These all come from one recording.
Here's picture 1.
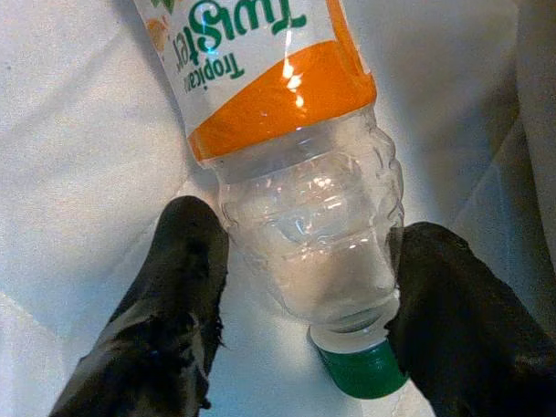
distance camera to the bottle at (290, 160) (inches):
3.2
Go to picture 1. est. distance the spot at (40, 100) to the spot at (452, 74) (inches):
5.4
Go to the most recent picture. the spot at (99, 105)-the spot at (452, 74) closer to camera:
spot at (99, 105)
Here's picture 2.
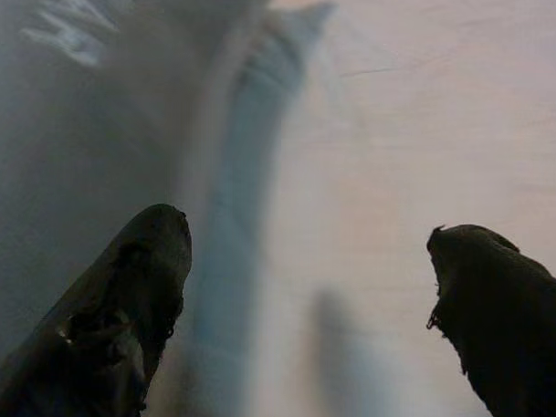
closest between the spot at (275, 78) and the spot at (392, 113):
spot at (392, 113)
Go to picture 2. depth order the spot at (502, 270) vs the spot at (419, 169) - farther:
spot at (419, 169)
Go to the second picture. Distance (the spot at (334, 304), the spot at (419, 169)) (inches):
3.5
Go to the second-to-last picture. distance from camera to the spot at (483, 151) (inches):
5.4
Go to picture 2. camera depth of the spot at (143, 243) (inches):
3.1
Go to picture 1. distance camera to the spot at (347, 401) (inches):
5.0
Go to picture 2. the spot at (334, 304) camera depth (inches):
7.3
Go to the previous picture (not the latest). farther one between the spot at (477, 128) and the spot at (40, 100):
spot at (477, 128)
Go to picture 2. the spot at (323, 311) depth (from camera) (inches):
7.3
